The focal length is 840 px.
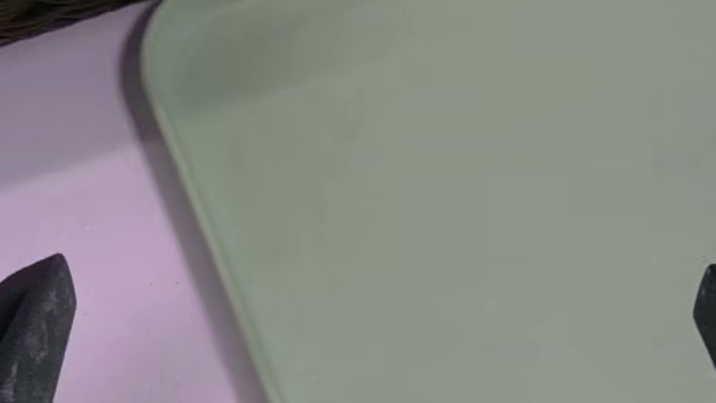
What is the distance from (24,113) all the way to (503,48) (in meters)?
0.16

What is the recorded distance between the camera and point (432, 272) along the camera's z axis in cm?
27.2

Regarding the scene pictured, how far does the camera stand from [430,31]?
30.4 centimetres

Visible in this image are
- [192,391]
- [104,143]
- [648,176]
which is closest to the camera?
[192,391]

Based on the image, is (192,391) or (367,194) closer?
(192,391)

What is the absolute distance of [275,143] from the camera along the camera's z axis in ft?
0.92

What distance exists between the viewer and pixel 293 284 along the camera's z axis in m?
0.26

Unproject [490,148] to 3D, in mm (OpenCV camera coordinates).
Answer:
(44, -17, 291)

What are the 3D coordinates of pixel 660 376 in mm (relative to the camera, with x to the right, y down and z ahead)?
(98, 57, 271)

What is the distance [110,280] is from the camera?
25.8cm

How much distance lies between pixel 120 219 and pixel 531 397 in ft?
0.47

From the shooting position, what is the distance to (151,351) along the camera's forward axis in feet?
0.83

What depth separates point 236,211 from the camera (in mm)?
270

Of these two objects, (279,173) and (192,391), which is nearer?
(192,391)

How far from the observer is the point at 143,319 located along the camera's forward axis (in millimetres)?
255

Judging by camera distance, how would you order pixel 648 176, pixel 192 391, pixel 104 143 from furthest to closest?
pixel 648 176, pixel 104 143, pixel 192 391

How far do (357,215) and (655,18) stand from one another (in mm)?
136

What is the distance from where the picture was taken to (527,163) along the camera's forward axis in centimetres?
29.2

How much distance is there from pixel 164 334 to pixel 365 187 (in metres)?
0.08

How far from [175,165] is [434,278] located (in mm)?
92

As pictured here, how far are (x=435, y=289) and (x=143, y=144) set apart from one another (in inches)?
4.17

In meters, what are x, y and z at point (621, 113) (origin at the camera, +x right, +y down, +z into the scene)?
(0.091, -0.029, 0.304)

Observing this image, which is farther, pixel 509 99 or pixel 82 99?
pixel 509 99
